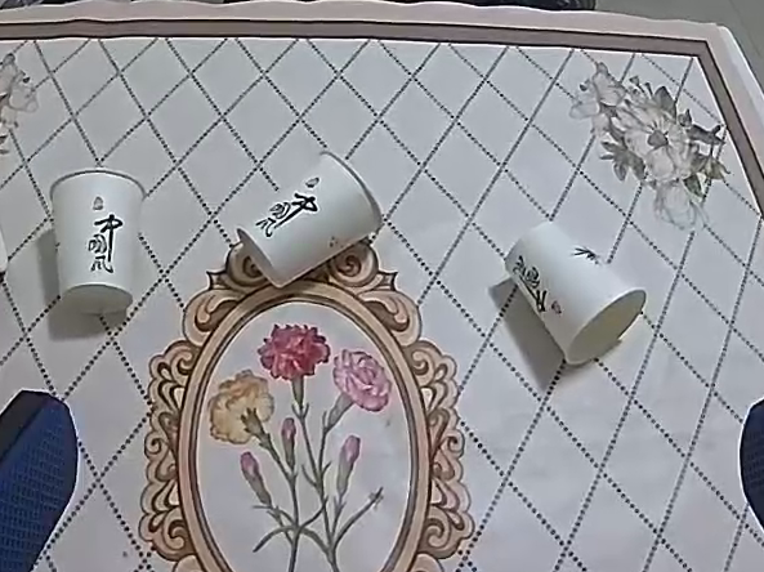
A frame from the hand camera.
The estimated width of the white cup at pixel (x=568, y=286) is 5.9 cm.
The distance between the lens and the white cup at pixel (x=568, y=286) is 53.7 cm.
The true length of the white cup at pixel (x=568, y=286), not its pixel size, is 10.0 cm.
